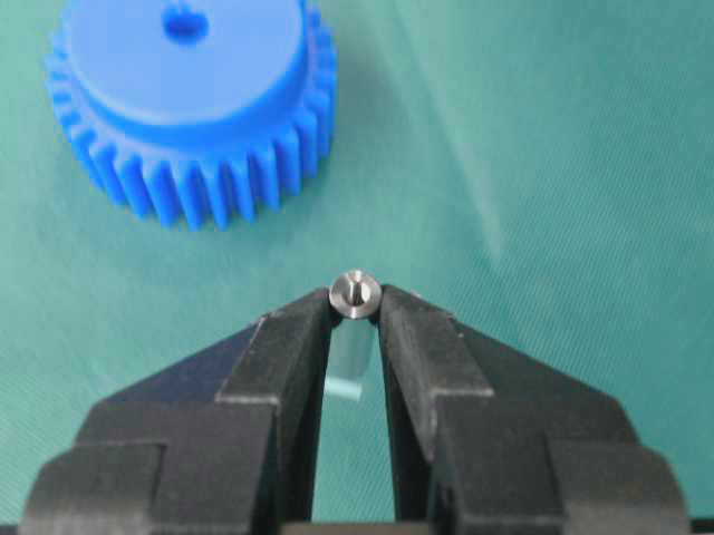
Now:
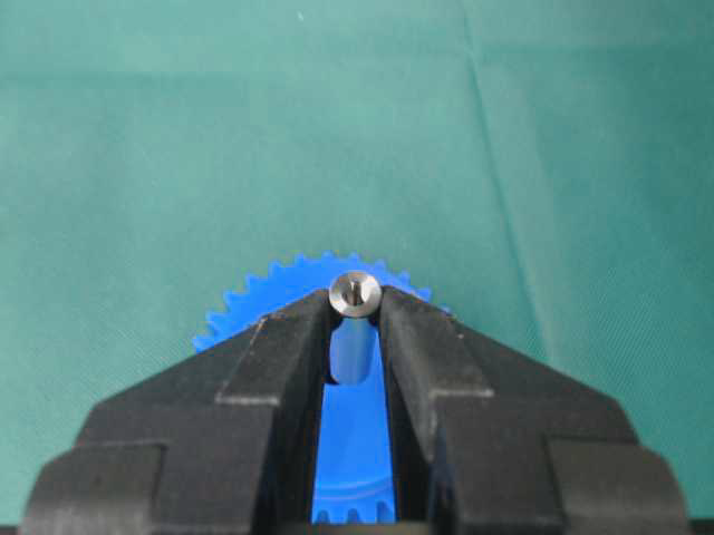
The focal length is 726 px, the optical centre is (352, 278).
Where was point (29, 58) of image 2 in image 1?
out of view
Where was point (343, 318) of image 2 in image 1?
moved
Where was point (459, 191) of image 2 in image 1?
out of view
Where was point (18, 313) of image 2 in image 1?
out of view
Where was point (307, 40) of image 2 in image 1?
out of view
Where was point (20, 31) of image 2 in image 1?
out of view
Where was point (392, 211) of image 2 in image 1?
out of view
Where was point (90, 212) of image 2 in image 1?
out of view
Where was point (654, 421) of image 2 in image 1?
[491, 50]
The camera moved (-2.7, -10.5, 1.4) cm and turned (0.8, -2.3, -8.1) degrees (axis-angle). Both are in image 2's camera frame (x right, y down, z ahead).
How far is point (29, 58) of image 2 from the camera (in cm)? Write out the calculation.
Same point in image 1: out of view, so can't triangulate
Estimated depth ≈ 27.4 cm
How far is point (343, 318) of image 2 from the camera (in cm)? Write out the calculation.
Same point in image 1: it moved, so can't triangulate
Estimated depth ≈ 15.1 cm
